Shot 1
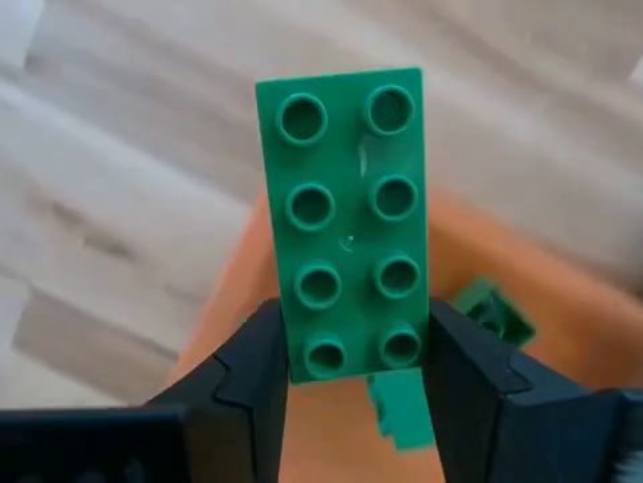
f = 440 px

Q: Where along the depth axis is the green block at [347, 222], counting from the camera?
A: 85 millimetres
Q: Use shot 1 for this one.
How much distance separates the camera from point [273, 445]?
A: 84 millimetres
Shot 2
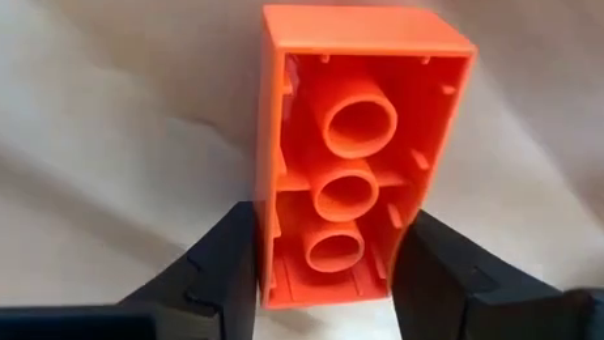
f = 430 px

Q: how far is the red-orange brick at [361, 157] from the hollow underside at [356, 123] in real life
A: 8 millimetres
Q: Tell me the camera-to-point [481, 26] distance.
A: 88 millimetres
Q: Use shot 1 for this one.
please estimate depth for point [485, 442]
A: 65 millimetres
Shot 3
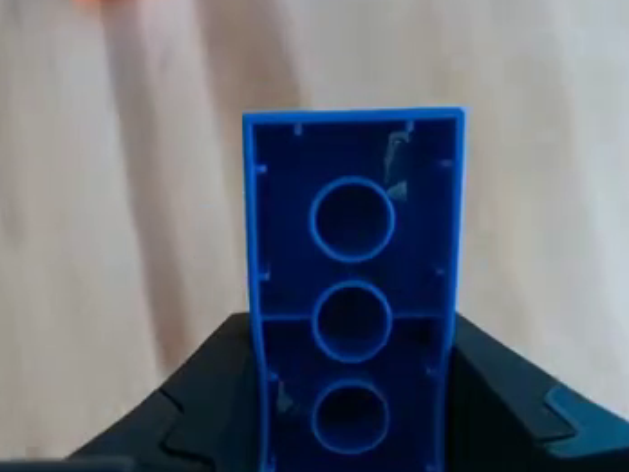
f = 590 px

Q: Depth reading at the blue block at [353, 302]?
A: 92 millimetres
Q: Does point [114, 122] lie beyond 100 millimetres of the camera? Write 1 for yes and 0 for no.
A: 1
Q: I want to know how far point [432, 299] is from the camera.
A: 89 millimetres
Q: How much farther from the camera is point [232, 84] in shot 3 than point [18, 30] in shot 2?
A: 195 millimetres
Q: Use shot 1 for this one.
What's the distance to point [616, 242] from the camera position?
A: 214 millimetres
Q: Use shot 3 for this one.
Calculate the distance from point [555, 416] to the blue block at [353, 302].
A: 34 millimetres
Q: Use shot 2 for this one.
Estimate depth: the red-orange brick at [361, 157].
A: 81 millimetres
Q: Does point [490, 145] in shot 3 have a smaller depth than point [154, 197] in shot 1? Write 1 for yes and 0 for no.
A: 0
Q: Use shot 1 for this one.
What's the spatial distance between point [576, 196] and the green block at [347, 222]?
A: 172 millimetres
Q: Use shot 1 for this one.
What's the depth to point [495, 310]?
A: 199 millimetres
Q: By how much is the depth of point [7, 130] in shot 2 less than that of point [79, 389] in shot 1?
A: 150 millimetres
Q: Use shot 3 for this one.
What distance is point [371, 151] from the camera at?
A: 85 millimetres
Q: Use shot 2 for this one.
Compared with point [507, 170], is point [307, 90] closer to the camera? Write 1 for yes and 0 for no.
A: 1
